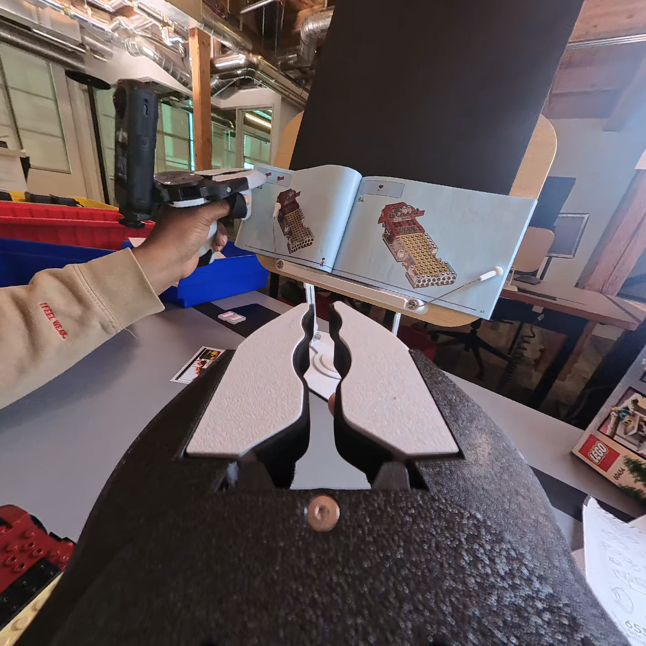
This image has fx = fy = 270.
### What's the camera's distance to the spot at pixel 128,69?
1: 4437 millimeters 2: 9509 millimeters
1: 4437 millimeters

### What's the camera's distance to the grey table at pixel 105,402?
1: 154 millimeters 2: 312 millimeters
2: 312 millimeters

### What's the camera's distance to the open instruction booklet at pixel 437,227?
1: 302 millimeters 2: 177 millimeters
1: 302 millimeters

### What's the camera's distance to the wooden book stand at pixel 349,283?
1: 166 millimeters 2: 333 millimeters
2: 333 millimeters

